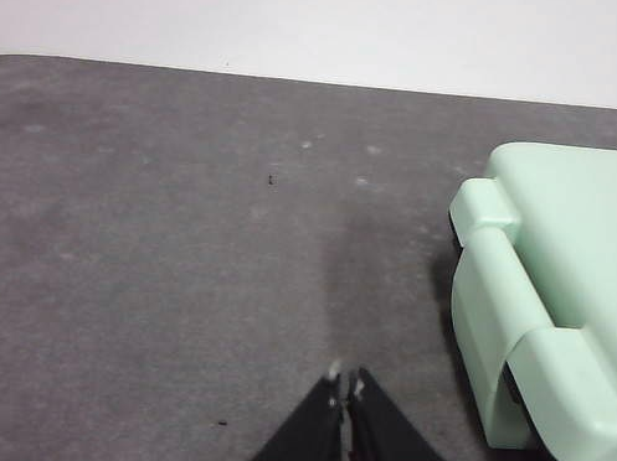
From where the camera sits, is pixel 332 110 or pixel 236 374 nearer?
pixel 236 374

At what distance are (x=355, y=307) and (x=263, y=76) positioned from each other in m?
0.45

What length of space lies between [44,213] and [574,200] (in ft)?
1.09

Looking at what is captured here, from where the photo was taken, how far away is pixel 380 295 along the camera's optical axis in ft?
1.12

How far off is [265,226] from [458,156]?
230 millimetres

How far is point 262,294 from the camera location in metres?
0.34

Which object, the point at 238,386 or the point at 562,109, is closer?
the point at 238,386

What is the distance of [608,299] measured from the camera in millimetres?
206

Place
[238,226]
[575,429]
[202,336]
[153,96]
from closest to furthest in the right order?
1. [575,429]
2. [202,336]
3. [238,226]
4. [153,96]

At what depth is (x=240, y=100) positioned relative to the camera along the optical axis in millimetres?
619

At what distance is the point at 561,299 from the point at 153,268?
0.23 m

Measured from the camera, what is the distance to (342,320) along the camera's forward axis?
1.048 feet

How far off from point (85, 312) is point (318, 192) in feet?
0.67

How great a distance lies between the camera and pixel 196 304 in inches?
12.74

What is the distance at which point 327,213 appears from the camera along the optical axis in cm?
42.3

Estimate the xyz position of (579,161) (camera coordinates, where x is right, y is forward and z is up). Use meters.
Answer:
(0.155, 0.317, 0.040)

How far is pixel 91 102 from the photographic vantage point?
580 mm

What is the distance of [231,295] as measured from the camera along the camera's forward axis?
1.090 feet

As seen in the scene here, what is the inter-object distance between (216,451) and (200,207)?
211 mm

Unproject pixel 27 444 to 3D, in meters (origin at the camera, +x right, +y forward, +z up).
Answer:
(-0.117, 0.241, -0.090)

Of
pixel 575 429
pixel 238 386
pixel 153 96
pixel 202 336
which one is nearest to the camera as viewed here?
pixel 575 429

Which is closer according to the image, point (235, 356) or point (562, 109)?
point (235, 356)

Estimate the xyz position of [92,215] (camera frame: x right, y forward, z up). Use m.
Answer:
(-0.147, 0.398, 0.010)
